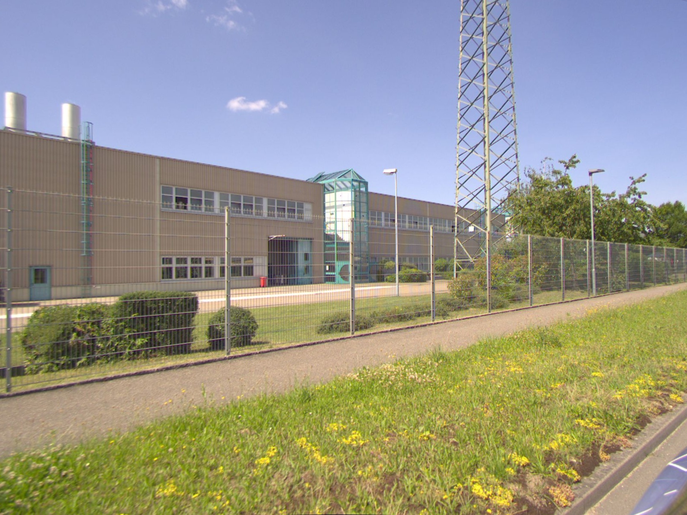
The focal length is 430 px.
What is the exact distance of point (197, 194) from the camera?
1382 inches

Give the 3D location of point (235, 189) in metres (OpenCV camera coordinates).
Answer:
(-9.56, -5.77, 37.65)

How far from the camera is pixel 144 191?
105ft

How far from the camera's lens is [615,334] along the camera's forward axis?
733 centimetres

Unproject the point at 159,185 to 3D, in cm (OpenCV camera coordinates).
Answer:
(-1427, -541, 3283)

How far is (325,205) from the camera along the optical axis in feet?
171

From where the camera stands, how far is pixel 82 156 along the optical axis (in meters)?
29.0

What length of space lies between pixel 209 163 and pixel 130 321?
98.9 ft

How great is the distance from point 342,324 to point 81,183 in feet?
85.1

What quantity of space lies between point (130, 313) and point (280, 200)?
34097 millimetres

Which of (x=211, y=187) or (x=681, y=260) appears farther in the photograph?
(x=211, y=187)

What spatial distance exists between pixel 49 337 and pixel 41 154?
25866 mm

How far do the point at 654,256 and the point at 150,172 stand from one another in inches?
1307

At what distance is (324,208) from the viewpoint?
45.1m

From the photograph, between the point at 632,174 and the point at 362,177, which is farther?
the point at 362,177

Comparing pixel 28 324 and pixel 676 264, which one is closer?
pixel 28 324

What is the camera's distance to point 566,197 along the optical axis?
847 inches

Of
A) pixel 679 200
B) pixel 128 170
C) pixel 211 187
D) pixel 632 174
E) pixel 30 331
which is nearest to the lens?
pixel 30 331

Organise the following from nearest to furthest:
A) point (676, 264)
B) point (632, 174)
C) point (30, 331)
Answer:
point (30, 331) → point (632, 174) → point (676, 264)

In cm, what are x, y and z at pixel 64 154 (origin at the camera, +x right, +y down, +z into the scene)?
(-1872, -666, 2829)

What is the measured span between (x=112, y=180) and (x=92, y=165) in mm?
1524

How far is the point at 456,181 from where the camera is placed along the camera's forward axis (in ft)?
94.2

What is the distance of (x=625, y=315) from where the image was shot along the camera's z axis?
980 centimetres
